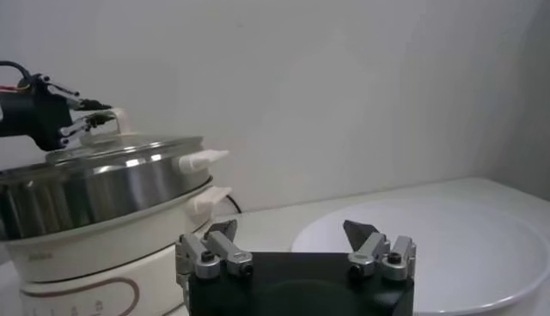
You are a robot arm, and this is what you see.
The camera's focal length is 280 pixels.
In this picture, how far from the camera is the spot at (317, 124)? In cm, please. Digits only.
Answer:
65.8
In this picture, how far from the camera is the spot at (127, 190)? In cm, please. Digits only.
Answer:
32.8
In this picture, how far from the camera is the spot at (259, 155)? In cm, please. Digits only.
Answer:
67.7
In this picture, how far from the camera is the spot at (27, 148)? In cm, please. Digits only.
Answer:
60.9
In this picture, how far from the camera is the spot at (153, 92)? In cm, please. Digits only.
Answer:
62.8
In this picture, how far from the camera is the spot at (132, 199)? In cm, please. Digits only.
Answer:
33.2
